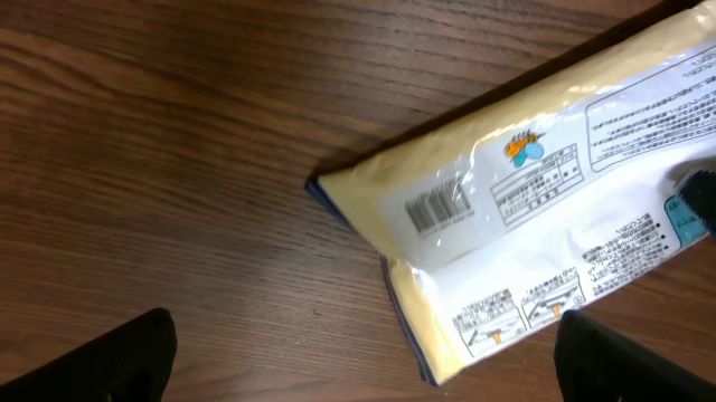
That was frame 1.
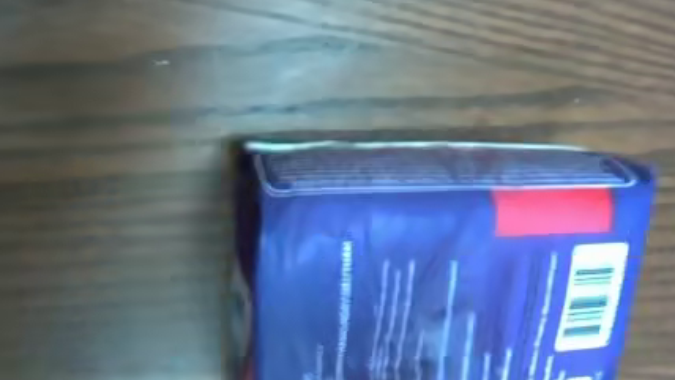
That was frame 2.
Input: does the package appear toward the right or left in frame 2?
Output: right
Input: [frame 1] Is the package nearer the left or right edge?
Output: right
